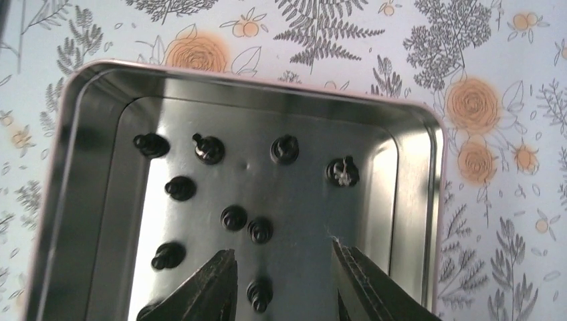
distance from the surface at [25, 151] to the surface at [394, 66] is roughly 24.7 cm
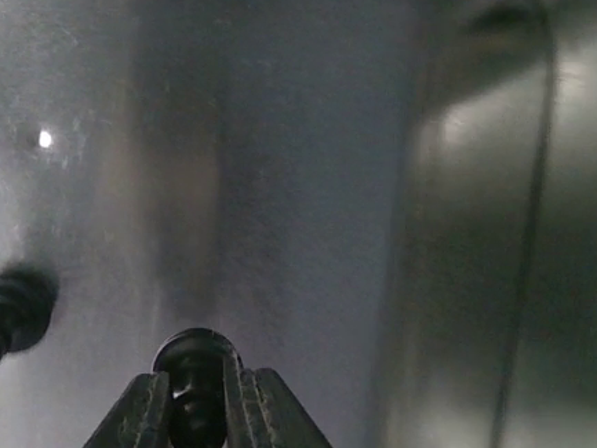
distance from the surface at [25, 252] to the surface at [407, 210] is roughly 7.5 cm
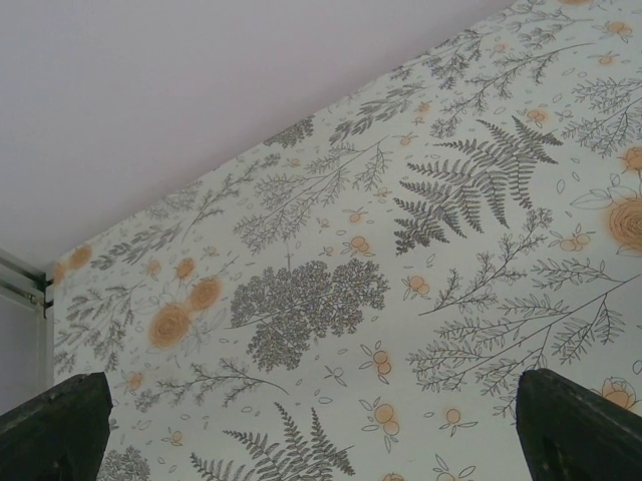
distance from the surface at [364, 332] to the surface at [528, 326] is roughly 10.7 cm
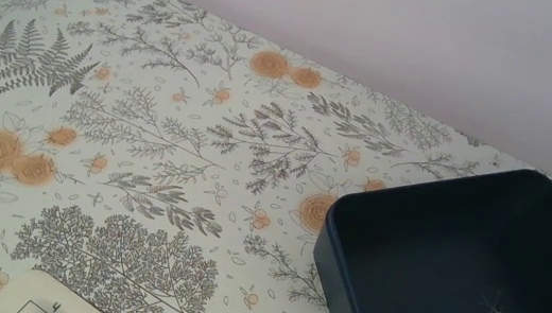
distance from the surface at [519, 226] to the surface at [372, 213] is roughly 12.7 cm
